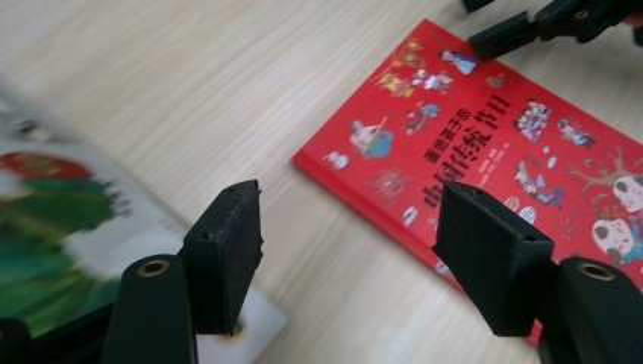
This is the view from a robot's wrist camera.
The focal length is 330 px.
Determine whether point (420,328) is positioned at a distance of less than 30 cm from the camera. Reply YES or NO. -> YES
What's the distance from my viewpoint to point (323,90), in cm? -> 25.9 cm
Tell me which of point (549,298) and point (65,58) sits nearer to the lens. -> point (549,298)
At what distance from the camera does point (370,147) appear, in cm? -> 22.9 cm
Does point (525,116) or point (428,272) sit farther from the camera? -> point (525,116)
